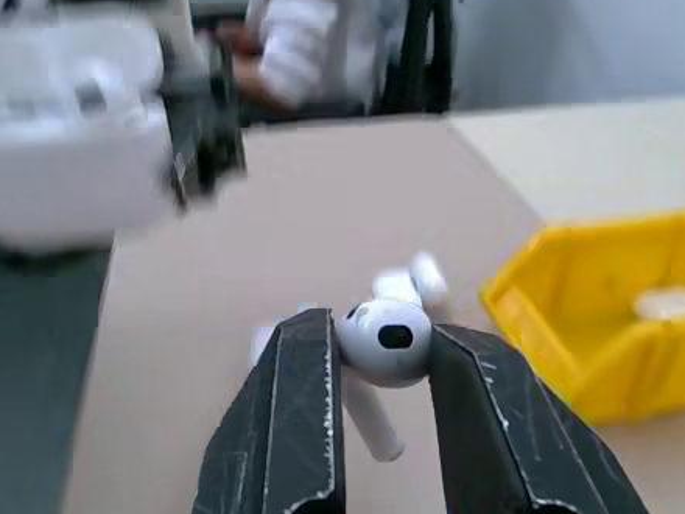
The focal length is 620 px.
the earbud @ (x=386, y=341) observed depth:
9.6 cm
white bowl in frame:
no
